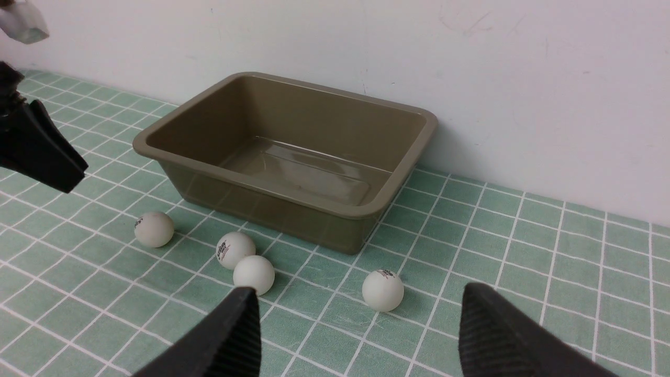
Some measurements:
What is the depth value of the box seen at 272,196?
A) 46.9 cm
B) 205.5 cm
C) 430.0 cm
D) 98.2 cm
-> A)
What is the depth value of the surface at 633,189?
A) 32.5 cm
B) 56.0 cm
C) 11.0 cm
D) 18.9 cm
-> B)
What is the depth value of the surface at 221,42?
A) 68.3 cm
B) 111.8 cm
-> A)
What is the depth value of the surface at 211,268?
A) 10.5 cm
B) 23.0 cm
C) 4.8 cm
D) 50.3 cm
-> D)
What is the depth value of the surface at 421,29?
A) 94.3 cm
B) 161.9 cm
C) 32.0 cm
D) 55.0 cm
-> D)
